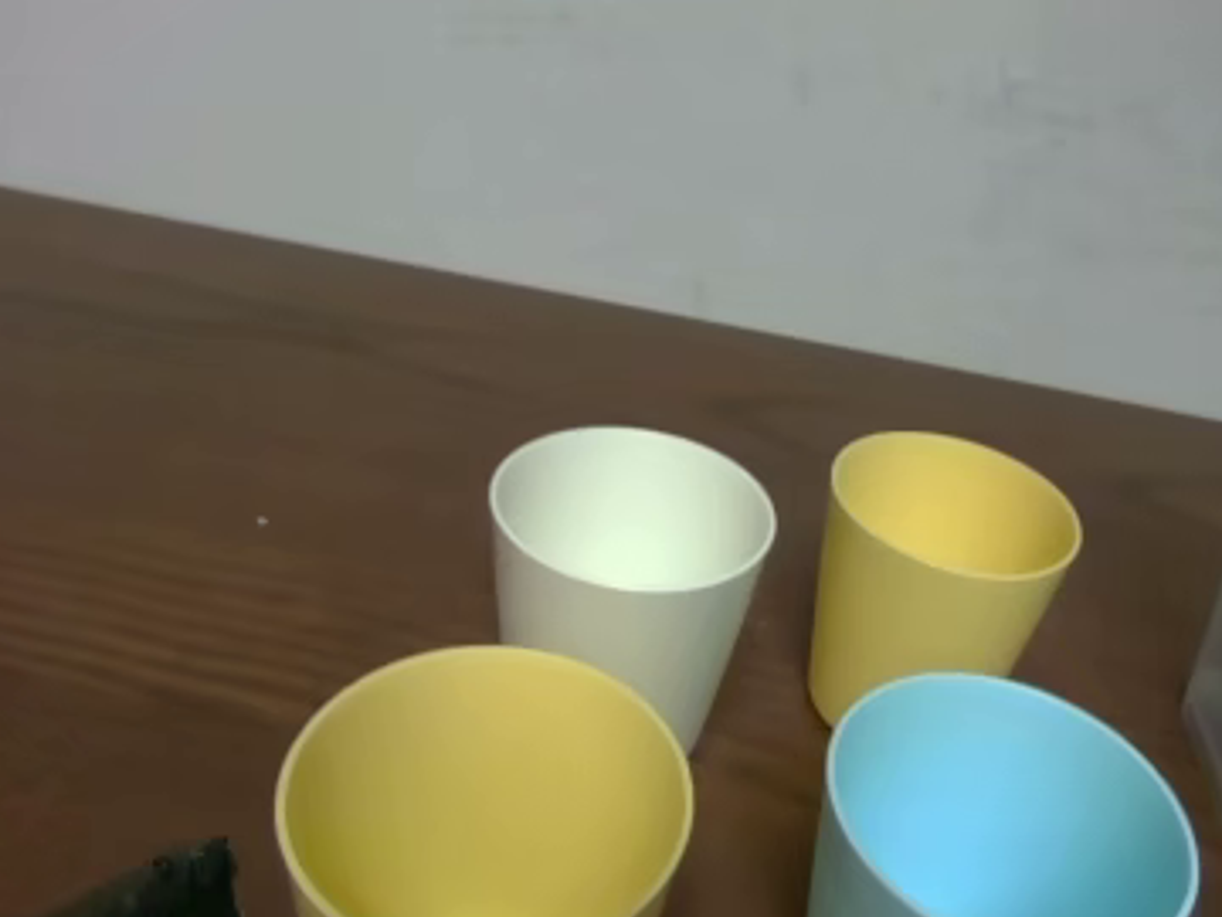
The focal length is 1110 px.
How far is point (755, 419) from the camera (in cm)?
52.4
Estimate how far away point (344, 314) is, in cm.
54.5
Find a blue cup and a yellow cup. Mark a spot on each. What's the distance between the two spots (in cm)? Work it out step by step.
Blue cup: at (1006, 857), depth ~ 27.1 cm
Yellow cup: at (955, 528), depth ~ 35.8 cm
Gap in the image plane ~ 7.9 cm
Depth gap = 35.8 - 27.1 = 8.7 cm
Distance = sqrt(gap in the image plane**2 + depth gap**2) = sqrt(7.9**2 + 8.7**2) = 11.8 cm
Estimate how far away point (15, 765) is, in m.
0.293
